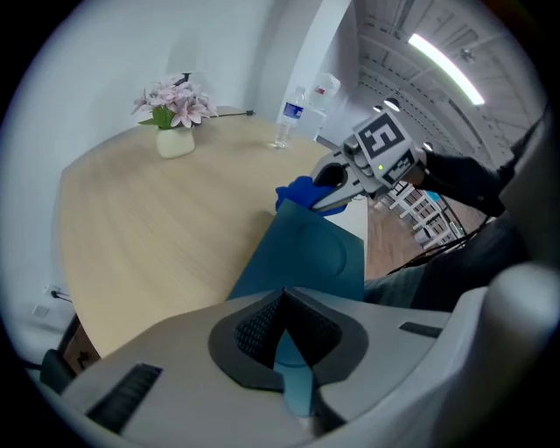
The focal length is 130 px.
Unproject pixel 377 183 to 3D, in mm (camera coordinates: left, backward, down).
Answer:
(-144, -166, -59)

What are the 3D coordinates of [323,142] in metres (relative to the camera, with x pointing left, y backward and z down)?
(-1.337, -3.652, -2.529)

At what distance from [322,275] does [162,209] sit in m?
0.28

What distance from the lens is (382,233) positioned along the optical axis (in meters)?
1.84

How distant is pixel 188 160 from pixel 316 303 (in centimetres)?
39.8

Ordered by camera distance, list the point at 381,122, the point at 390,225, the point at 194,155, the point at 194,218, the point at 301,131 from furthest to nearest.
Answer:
the point at 390,225 > the point at 301,131 > the point at 194,155 > the point at 194,218 > the point at 381,122

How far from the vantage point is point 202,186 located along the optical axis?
0.820 feet

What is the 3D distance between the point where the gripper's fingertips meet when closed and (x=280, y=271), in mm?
25

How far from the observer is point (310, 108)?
1.31 meters

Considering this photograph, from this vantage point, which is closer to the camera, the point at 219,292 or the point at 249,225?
the point at 219,292

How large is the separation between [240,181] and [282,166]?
6.07 inches

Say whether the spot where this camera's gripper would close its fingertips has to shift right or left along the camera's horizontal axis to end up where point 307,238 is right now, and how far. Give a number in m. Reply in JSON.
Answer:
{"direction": "right", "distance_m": 0.027}

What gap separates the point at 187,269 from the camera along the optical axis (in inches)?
6.23

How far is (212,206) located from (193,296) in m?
0.16

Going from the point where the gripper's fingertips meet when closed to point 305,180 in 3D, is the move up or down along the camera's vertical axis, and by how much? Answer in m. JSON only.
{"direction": "up", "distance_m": 0.128}

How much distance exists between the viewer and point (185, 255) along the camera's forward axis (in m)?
0.17

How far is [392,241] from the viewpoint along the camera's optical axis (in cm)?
179.9

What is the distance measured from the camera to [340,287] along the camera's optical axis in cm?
14.1

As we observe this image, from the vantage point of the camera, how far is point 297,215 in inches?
7.41

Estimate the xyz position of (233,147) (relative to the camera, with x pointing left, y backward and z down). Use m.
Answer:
(0.152, -0.375, -0.242)

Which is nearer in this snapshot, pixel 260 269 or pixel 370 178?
pixel 260 269

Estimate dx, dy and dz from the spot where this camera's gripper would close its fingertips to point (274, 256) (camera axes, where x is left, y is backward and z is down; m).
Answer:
(0.015, -0.031, -0.016)

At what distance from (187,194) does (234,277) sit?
18.7cm

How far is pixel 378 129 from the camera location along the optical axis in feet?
0.44

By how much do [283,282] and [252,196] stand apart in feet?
0.66

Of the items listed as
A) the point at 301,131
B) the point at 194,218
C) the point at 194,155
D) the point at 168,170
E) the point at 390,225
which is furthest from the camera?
the point at 390,225
